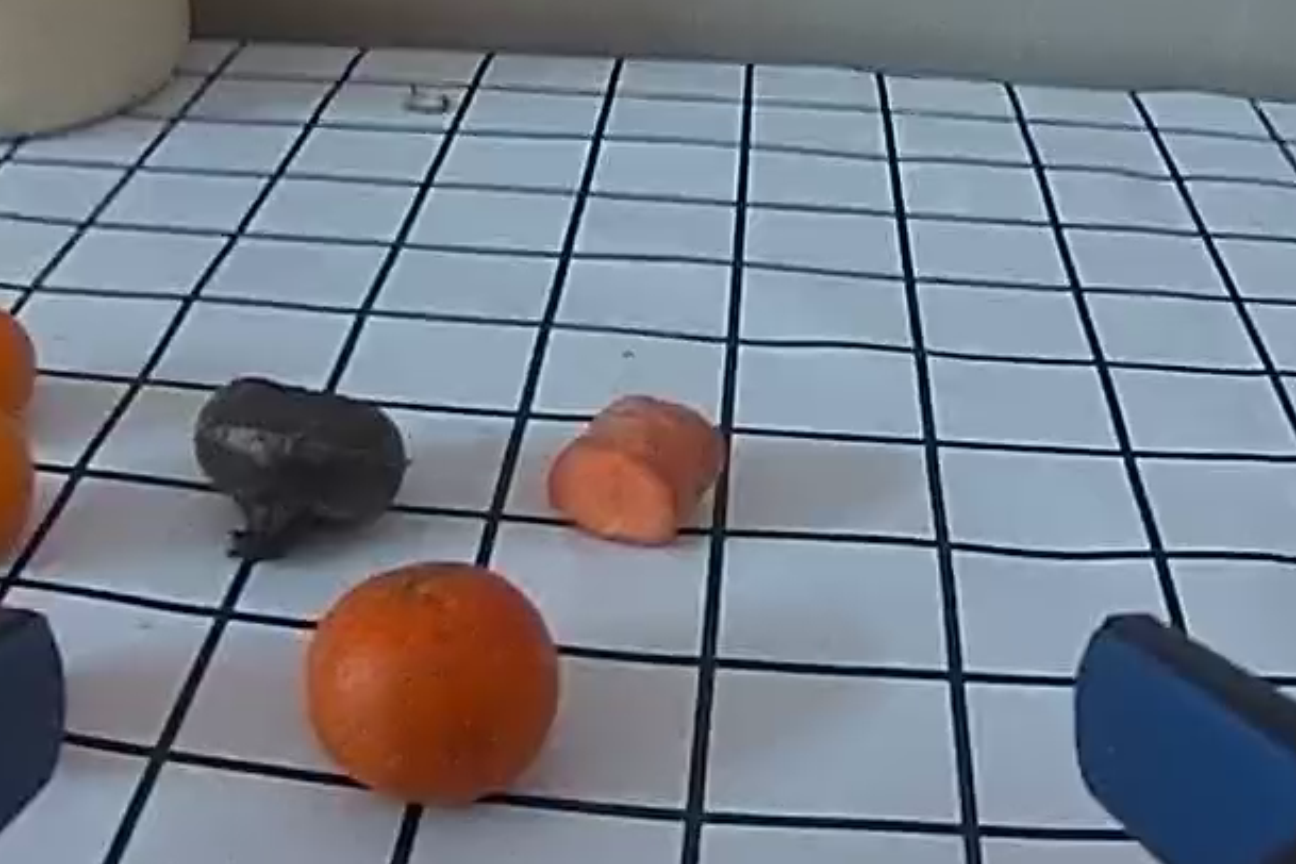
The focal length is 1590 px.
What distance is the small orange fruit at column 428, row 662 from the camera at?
Estimated at 24.7 centimeters.
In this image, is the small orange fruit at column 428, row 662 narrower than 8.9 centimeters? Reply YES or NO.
YES
